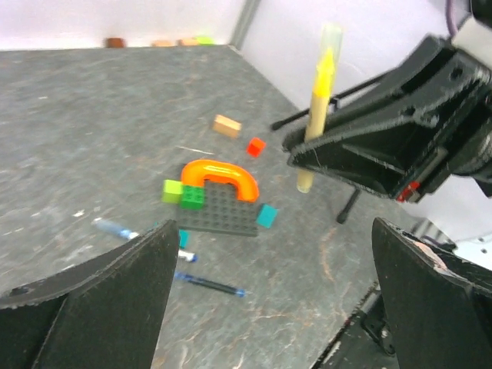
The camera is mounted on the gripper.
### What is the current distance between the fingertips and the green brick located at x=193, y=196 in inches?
15 inches.

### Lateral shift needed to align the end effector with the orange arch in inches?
Left: 5 inches.

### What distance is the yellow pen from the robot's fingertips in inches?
4 inches.

